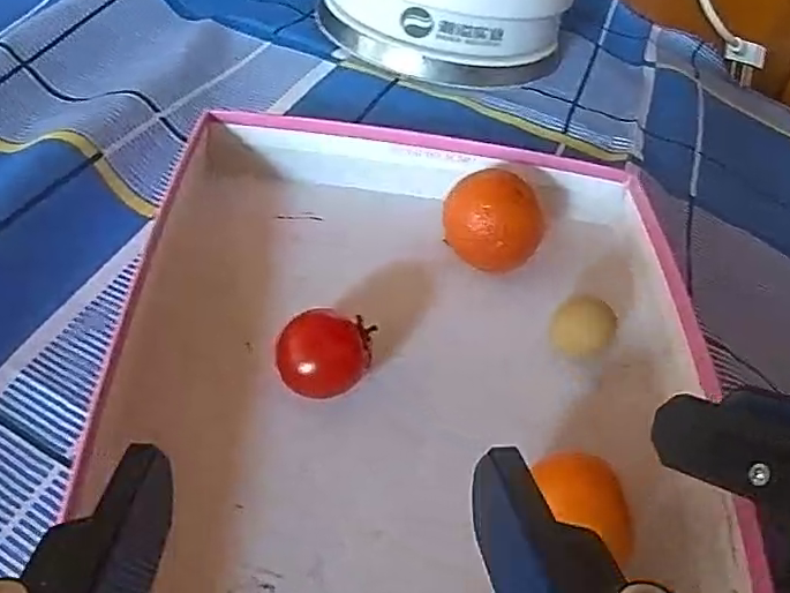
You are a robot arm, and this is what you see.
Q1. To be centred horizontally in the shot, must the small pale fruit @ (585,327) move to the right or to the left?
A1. left

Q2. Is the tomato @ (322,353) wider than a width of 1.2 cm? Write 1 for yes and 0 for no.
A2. 1

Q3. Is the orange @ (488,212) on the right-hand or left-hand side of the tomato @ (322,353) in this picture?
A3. right

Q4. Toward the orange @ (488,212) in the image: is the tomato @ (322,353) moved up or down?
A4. up

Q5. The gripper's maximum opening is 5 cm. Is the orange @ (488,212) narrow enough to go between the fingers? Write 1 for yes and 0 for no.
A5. 1

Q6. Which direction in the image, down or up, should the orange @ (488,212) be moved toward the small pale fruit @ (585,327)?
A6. down

